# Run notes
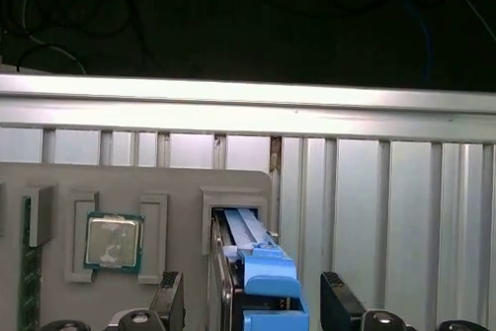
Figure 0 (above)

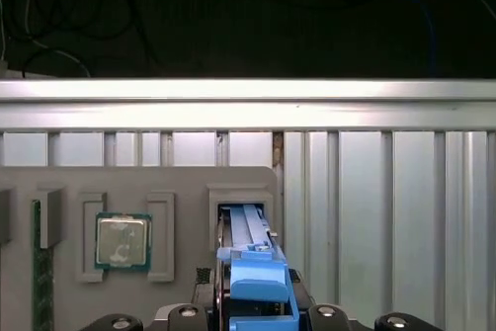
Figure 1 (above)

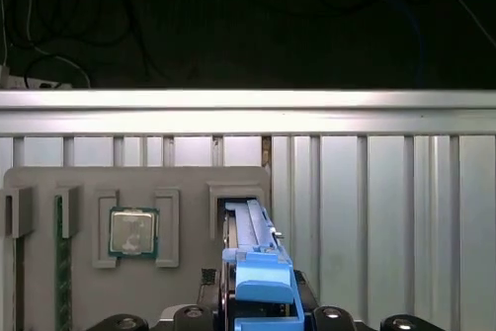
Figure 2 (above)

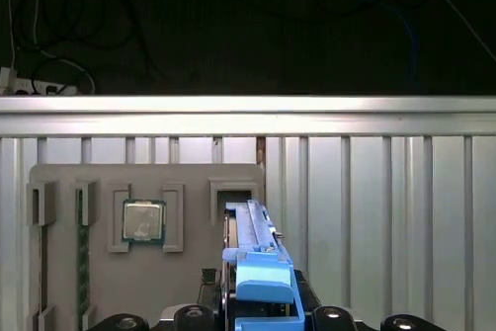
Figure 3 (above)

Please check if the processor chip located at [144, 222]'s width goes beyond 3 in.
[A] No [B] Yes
A
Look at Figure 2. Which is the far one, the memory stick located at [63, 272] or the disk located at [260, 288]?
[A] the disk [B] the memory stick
B
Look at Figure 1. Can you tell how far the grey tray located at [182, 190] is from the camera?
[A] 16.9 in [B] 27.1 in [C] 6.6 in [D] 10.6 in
D
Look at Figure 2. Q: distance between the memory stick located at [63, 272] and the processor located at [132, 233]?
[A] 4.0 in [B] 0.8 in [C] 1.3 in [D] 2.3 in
D
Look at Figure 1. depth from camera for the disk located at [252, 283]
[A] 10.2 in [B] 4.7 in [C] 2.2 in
B
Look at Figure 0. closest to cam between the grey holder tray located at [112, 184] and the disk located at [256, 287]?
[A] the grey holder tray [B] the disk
B
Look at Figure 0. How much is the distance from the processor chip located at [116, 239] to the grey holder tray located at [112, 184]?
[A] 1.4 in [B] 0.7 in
A
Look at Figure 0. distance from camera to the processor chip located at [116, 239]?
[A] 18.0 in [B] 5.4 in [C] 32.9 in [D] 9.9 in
D
